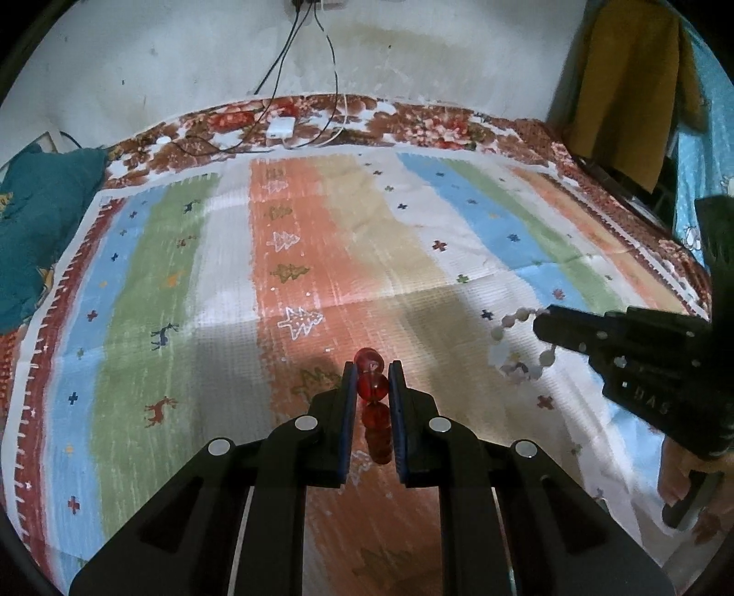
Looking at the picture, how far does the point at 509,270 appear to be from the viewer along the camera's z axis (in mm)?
344

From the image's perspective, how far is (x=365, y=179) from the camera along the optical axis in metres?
0.473

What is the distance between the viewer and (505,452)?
2.62 inches

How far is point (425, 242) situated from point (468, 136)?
633mm

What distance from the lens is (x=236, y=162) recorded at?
1.566 feet

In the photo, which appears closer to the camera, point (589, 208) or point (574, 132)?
point (589, 208)

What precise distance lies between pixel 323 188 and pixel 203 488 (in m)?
0.453

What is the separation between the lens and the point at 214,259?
298 millimetres

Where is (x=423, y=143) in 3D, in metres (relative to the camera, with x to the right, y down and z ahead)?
(0.139, -0.431, 0.666)

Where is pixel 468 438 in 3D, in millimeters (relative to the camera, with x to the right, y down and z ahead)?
(27, 38, 69)

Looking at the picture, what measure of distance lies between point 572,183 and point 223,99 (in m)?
1.197

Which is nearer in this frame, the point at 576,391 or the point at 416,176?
the point at 576,391

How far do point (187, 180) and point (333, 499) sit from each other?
1.887ft

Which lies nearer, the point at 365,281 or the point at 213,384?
the point at 213,384

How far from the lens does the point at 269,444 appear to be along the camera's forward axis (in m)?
0.067

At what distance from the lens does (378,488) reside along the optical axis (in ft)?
0.546

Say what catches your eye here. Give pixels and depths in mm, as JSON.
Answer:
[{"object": "striped cloth", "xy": [220, 321], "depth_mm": 244}]

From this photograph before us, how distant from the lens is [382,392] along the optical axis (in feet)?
0.373
